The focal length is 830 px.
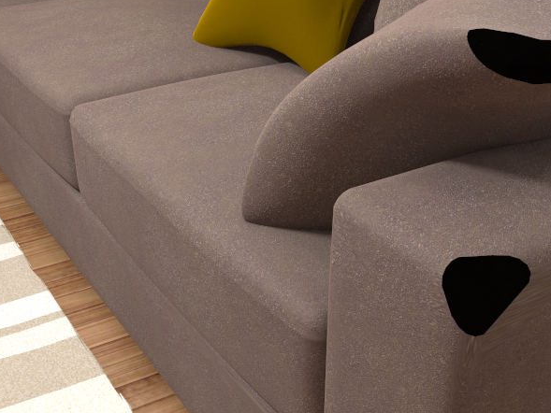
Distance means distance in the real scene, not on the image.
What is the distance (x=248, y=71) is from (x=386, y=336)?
1.21m

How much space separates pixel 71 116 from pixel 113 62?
29 cm

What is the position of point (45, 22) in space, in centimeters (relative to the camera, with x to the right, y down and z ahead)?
(-68, -54, 244)

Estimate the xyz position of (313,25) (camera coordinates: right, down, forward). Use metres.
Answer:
(0.09, -0.42, 1.94)

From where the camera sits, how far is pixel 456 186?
40.3 inches

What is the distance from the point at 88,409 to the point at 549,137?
3.70 feet

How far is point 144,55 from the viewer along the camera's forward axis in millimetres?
2154

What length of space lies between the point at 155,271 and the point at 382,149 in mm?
631

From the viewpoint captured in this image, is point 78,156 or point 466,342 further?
point 78,156

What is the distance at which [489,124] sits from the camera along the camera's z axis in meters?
1.06

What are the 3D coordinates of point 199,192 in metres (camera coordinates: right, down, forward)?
(-0.13, -0.02, 1.47)

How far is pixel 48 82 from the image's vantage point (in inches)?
80.2

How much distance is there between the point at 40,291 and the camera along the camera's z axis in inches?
85.9

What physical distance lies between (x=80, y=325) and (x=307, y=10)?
944mm

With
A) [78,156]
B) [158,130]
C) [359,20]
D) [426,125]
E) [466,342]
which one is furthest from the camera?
[359,20]

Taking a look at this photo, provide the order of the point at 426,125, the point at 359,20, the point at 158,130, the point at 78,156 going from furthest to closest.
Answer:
1. the point at 359,20
2. the point at 78,156
3. the point at 158,130
4. the point at 426,125

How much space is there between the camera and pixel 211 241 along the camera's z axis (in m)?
1.36

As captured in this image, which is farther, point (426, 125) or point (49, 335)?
point (49, 335)

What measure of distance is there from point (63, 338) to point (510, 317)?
1362mm

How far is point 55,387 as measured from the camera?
1832mm

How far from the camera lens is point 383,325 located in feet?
3.22

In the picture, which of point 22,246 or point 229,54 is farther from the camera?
point 22,246

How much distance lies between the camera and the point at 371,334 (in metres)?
1.01
